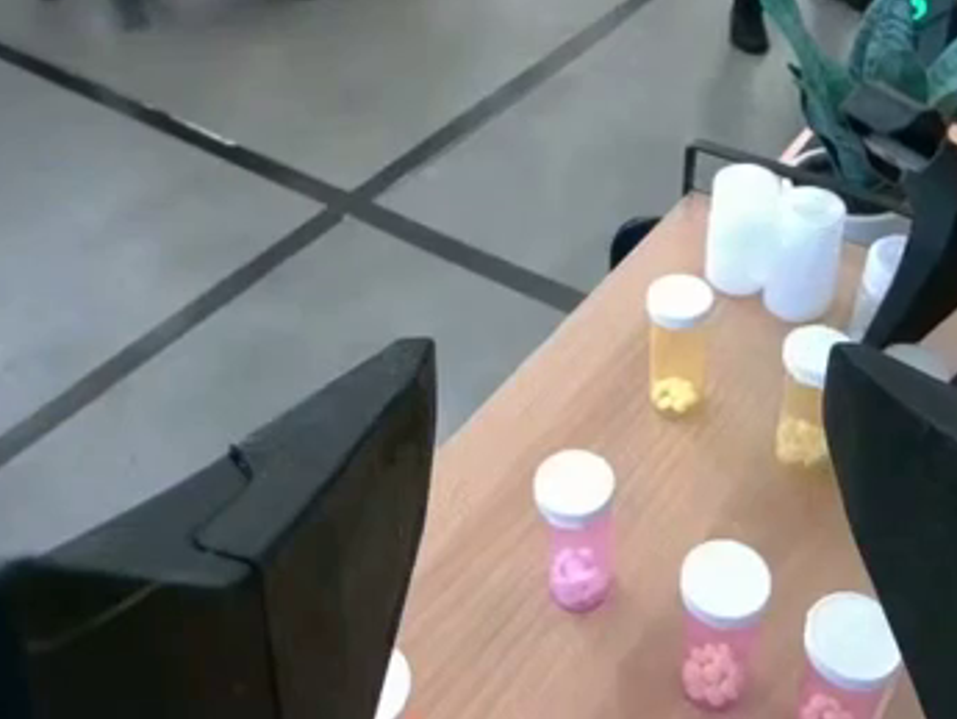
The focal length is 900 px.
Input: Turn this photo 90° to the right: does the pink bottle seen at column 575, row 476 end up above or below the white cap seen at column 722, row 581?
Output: above
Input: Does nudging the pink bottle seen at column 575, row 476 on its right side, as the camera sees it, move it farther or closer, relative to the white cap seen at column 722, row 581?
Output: farther
